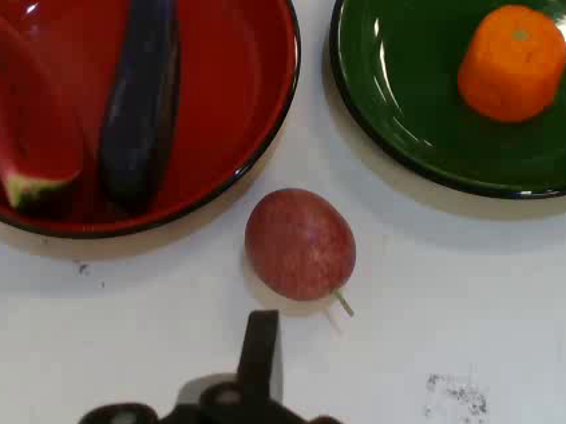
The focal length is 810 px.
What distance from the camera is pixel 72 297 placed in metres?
0.498

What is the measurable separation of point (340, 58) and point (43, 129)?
188mm

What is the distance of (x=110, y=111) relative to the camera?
50.2cm

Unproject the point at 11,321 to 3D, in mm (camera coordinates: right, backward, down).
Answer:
(-162, -496, 66)

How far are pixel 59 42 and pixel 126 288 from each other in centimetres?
19.0

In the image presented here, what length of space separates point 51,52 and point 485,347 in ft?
1.146

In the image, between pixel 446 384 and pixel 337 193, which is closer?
pixel 446 384

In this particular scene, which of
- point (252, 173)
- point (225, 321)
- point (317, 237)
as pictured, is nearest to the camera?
point (317, 237)

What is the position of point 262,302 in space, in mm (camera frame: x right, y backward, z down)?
(-12, -482, 54)

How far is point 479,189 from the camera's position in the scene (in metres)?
0.466

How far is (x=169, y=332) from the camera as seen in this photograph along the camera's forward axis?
48.3 centimetres

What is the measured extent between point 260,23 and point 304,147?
0.304 feet

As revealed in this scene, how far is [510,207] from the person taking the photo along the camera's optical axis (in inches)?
19.36

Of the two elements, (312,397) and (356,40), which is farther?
(356,40)

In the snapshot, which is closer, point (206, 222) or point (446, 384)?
point (446, 384)

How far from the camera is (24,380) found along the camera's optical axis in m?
0.481

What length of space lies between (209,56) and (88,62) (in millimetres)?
83

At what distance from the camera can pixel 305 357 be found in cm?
46.8

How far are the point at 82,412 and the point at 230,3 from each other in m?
0.285

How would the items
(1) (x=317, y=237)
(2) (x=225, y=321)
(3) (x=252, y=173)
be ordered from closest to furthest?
1. (1) (x=317, y=237)
2. (2) (x=225, y=321)
3. (3) (x=252, y=173)

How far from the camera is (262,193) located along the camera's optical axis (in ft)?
1.684

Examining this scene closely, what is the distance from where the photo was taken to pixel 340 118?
0.528 metres

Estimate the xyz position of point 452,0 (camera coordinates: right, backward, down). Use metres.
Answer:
(0.117, -0.552, -0.146)
